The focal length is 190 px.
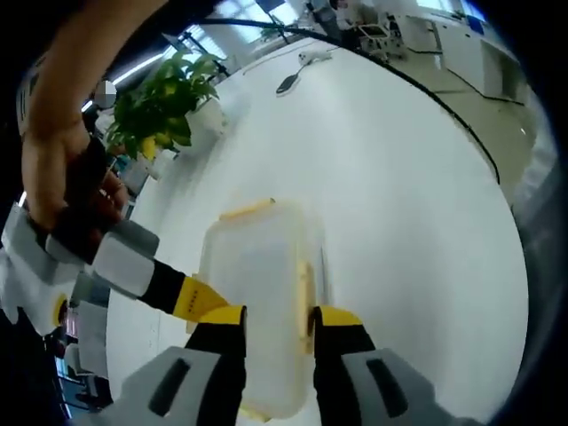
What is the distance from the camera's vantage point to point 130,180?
1.93 meters

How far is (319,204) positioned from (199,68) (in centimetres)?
44.7

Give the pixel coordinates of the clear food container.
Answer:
(257,302)

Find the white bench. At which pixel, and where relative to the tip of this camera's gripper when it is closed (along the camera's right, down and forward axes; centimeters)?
(399,177), offset (13.8, -9.8, 5.4)

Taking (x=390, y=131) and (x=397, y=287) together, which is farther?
(x=390, y=131)

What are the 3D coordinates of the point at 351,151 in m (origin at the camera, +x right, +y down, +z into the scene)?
(0.096, -0.093, 0.229)

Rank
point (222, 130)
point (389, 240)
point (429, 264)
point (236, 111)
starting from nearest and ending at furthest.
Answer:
1. point (429, 264)
2. point (389, 240)
3. point (222, 130)
4. point (236, 111)

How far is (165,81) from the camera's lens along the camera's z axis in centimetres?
27.6

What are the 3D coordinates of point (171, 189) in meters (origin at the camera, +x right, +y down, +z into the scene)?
(-0.337, -0.095, 0.504)

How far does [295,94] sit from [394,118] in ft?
0.91

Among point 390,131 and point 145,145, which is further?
point 145,145

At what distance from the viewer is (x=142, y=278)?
0.07 meters

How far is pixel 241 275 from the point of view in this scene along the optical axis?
8.93 inches

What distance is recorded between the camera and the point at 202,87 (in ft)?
1.20

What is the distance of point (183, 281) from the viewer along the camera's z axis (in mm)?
89

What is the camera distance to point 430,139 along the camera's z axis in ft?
0.56

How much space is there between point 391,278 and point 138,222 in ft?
2.68

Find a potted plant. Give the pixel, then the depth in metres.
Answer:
(164,98), 0.299 metres

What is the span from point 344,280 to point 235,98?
772 millimetres

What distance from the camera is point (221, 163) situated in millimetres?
391
